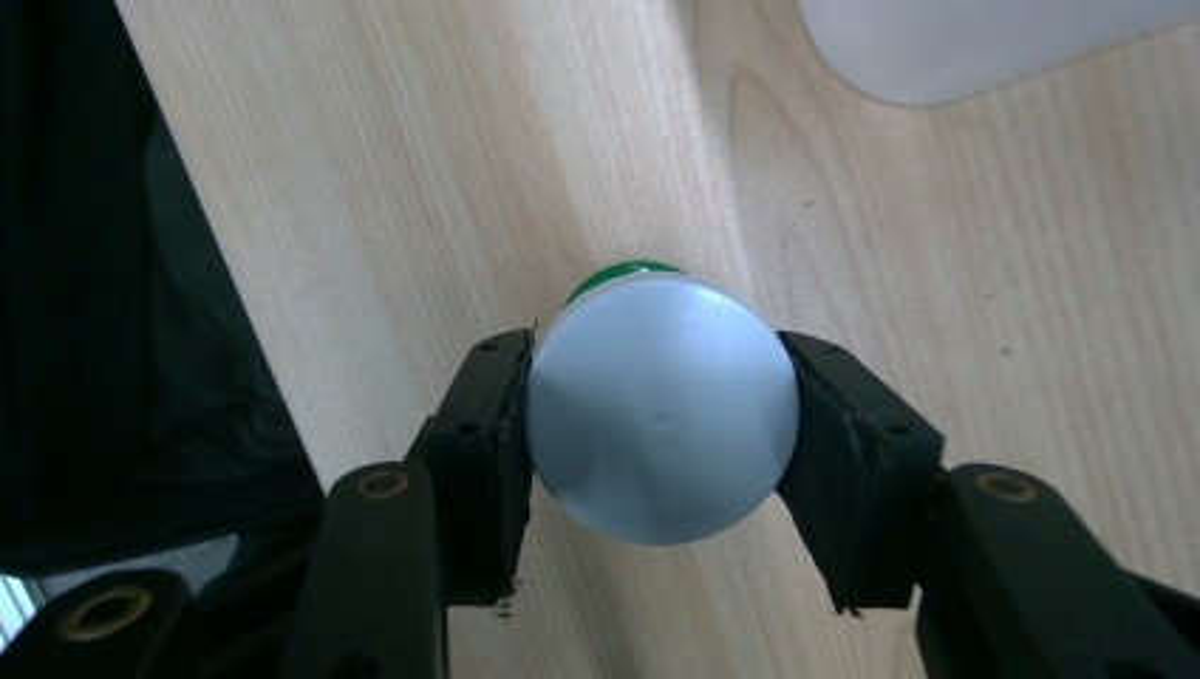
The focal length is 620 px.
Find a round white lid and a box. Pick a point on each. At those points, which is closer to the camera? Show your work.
Round white lid: at (660, 408), depth ≈ 8.6 cm
Box: at (977, 35), depth ≈ 13.9 cm
Depths: 8.6 < 13.9
Closer to the camera: round white lid
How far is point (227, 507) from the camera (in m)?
0.266
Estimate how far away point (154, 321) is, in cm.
23.4
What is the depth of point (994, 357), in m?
0.150
